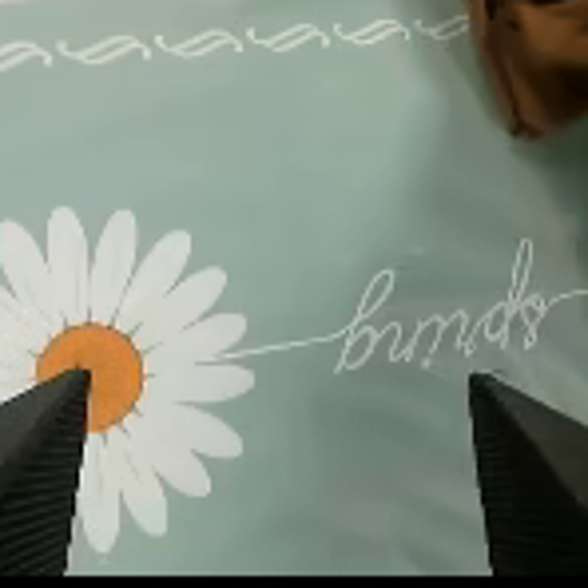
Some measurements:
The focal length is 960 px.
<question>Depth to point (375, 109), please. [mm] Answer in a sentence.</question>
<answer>The estimated depth of point (375, 109) from the camera is 365 mm.</answer>
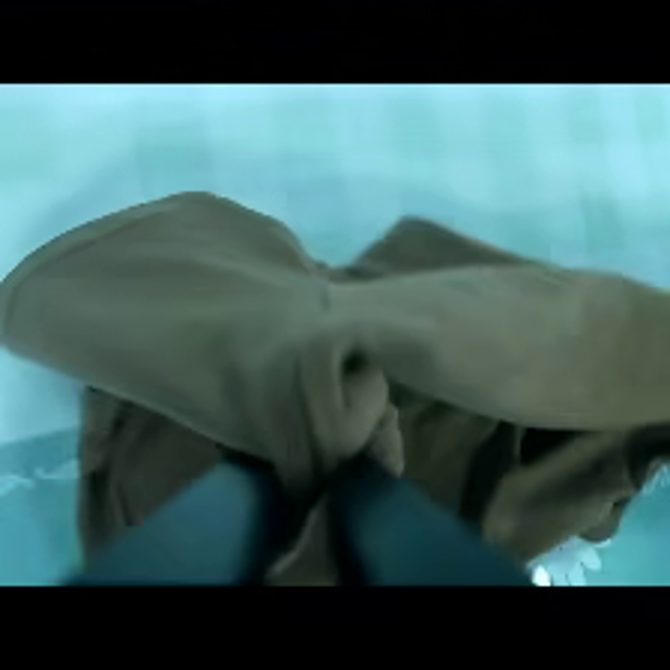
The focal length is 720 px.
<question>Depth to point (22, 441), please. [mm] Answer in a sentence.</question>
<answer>The estimated depth of point (22, 441) from the camera is 319 mm.</answer>
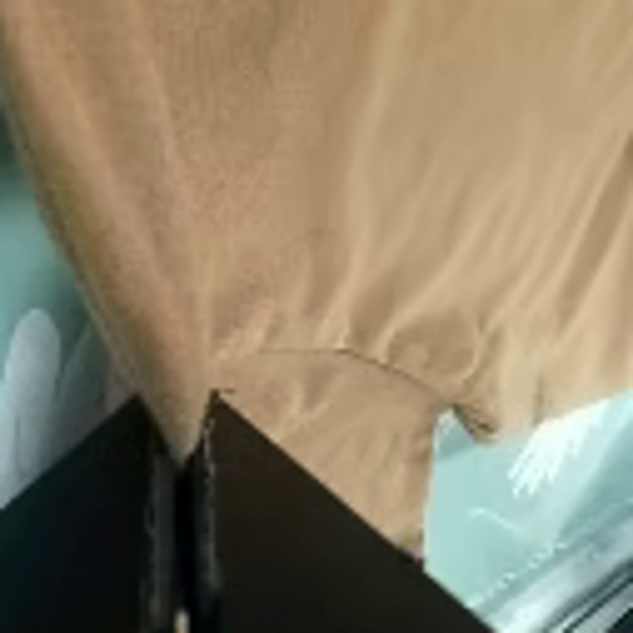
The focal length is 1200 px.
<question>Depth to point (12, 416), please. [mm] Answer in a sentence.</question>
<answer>The estimated depth of point (12, 416) from the camera is 211 mm.</answer>
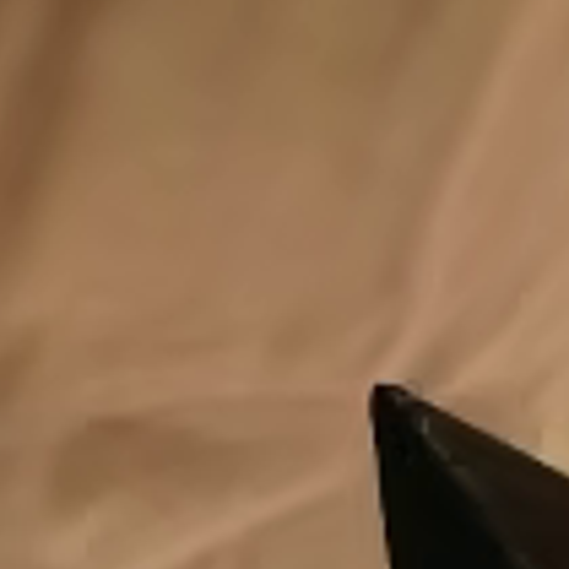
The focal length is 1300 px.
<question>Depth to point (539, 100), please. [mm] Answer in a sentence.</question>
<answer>The estimated depth of point (539, 100) from the camera is 289 mm.</answer>
